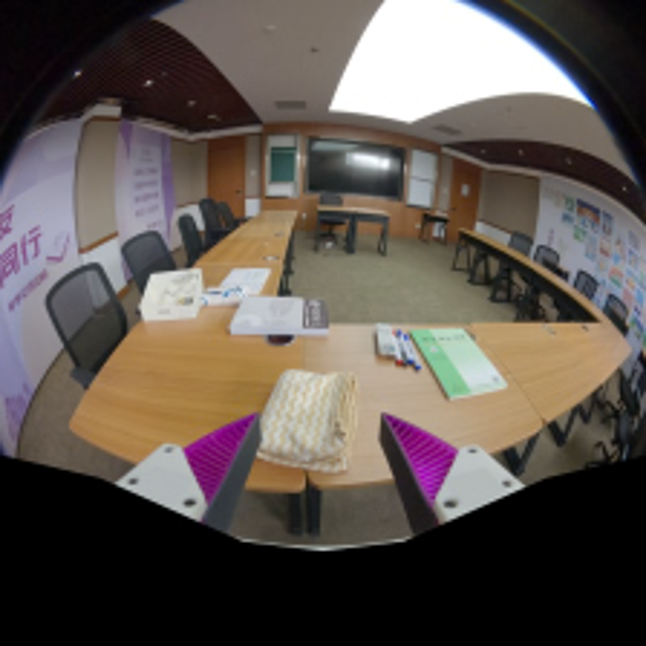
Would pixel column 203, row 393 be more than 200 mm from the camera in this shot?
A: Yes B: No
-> A
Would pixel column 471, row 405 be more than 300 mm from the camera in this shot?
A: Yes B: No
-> A
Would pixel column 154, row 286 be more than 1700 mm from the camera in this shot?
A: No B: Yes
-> A
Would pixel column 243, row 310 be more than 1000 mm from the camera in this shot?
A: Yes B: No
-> B
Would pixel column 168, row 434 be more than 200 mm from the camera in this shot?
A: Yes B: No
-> A
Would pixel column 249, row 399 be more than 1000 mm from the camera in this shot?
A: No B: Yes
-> A
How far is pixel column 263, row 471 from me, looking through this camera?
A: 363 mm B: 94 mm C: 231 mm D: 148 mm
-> A
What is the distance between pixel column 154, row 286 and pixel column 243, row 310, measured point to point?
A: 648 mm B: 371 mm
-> B
